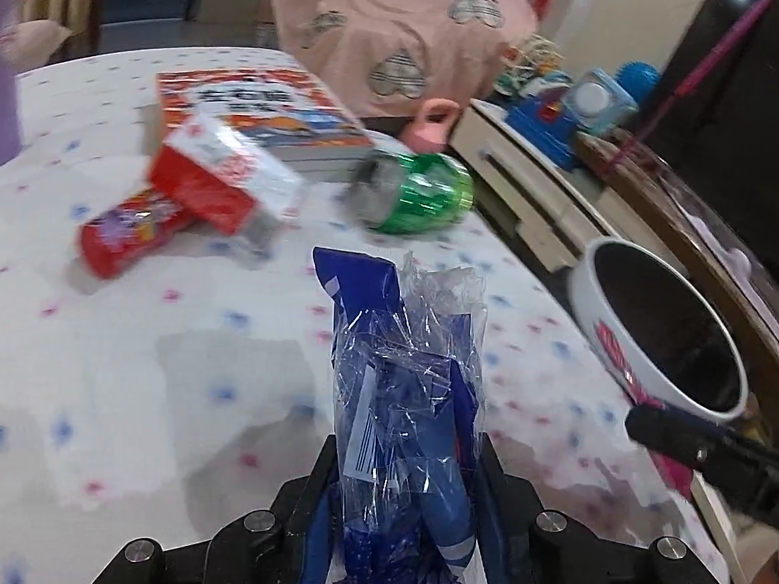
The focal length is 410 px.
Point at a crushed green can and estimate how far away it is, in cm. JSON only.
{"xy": [416, 195], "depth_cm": 26.8}
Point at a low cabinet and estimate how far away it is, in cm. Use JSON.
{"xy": [530, 188], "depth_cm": 114.0}
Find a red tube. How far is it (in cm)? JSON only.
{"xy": [136, 229], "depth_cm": 17.9}
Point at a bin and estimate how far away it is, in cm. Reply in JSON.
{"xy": [584, 296], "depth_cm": 29.2}
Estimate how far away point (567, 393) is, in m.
0.242
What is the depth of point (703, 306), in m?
0.354
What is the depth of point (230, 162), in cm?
20.0
